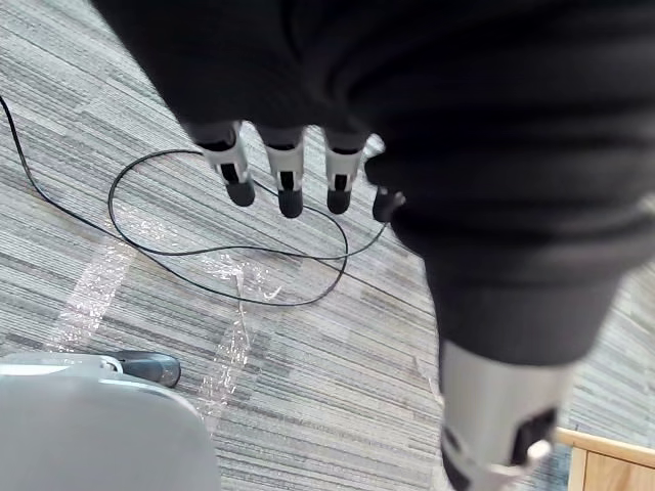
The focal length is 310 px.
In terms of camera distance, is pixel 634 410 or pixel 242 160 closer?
pixel 242 160

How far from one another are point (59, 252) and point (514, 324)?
0.64 meters

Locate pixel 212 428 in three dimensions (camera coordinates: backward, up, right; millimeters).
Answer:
(-536, -297, -213)

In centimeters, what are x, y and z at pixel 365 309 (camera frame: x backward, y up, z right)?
(-68.5, -11.8, 6.9)

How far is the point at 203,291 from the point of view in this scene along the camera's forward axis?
565 millimetres

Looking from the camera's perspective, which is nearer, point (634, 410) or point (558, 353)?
point (558, 353)

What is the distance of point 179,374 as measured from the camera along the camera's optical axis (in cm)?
52.5

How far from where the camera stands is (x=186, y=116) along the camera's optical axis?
91mm

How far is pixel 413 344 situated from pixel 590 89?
0.73m

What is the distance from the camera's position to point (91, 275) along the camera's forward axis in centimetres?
50.3

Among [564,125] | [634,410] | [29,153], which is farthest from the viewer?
[634,410]

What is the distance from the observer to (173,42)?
6.1 centimetres

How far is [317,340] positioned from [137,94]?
0.57m

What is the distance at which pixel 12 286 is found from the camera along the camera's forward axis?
46.0cm

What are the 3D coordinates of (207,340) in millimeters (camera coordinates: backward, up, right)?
(-556, -150, -230)

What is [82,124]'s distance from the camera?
20.51 inches

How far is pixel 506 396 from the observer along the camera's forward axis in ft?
0.20

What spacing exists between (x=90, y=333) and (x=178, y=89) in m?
0.57

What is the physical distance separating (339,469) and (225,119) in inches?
27.45

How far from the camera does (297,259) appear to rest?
643mm

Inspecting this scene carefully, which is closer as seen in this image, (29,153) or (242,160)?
(242,160)

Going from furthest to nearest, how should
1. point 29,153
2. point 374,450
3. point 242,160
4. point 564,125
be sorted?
point 374,450 → point 29,153 → point 242,160 → point 564,125

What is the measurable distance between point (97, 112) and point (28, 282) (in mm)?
303
